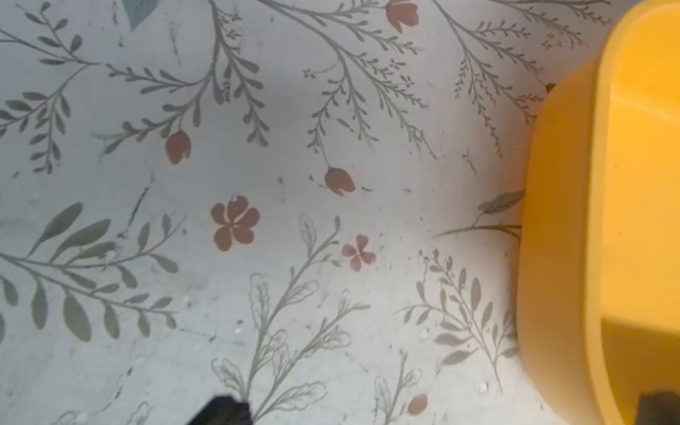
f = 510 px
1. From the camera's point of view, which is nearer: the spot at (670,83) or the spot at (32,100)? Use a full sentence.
Looking at the spot at (670,83) and the spot at (32,100), what sits nearer the lens is the spot at (32,100).
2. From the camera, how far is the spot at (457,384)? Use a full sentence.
The scene depth at the spot at (457,384) is 20.2 centimeters.
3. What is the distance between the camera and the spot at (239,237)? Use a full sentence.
The estimated depth of the spot at (239,237) from the camera is 19.2 centimeters.
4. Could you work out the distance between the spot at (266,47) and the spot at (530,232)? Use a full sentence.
Measured point to point, the spot at (266,47) and the spot at (530,232) are 12.2 centimeters apart.
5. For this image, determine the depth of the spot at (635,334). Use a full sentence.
The camera is separated from the spot at (635,334) by 21.5 centimeters.
